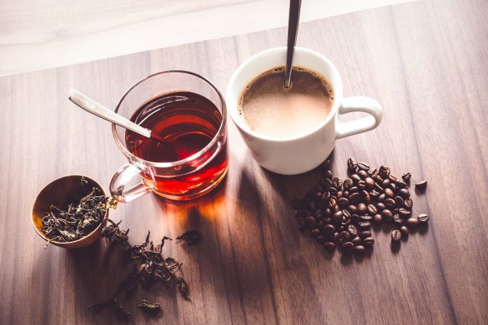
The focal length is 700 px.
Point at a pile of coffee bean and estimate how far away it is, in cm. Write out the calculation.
Position in the image: (357, 207)
Edges: (295, 217), (425, 187)
Size in the image = √((425 − 295)² + (217 − 187)²) = 133 px
Physical size ≈ 10.4 cm
Distance from the camera = focal length × physical size ÷ size in the image = 700 × 10.4 ÷ 133 = 54.7 cm
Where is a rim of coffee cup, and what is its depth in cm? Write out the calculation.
Position in the image: (261, 56)
Edges: (225, 99), (341, 80)
Size in the image = √((341 − 225)² + (99 − 80)²) = 118 px
Physical size ≈ 8.7 cm
Distance from the camera = focal length × physical size ÷ size in the image = 700 × 8.7 ÷ 118 = 51.6 cm
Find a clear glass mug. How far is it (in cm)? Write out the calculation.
Position in the image: (179, 171)
Edges: (163, 196), (180, 71)
Size in the image = √((180 − 163)² + (196 − 71)²) = 126 px
Physical size ≈ 9.7 cm
Distance from the camera = focal length × physical size ÷ size in the image = 700 × 9.7 ÷ 126 = 53.9 cm
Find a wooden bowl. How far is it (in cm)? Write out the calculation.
Position in the image: (59, 200)
Edges: (51, 182), (83, 246)
Size in the image = √((83 − 51)² + (246 − 182)²) = 72 px
Physical size ≈ 5.7 cm
Distance from the camera = focal length × physical size ÷ size in the image = 700 × 5.7 ÷ 72 = 55.4 cm
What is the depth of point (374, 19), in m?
0.606
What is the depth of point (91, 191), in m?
0.555
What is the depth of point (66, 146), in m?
0.596
